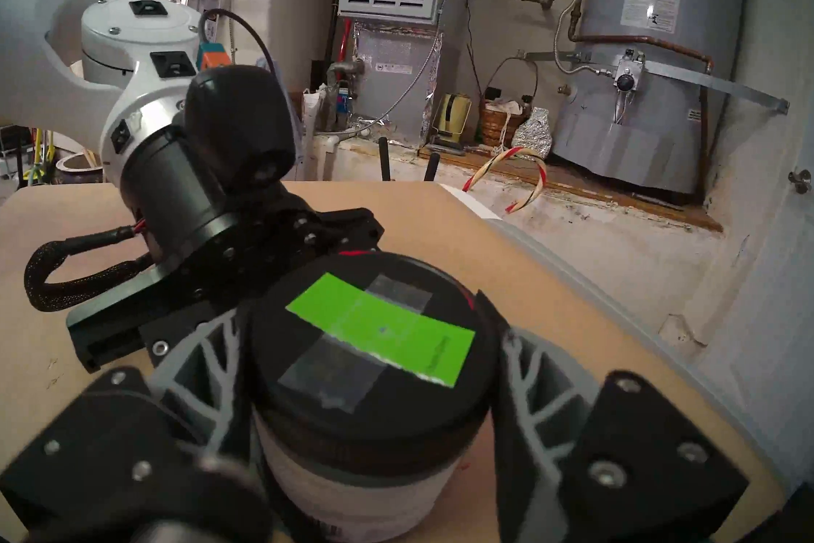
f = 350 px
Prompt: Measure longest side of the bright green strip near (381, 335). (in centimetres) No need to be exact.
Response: ~5 centimeters

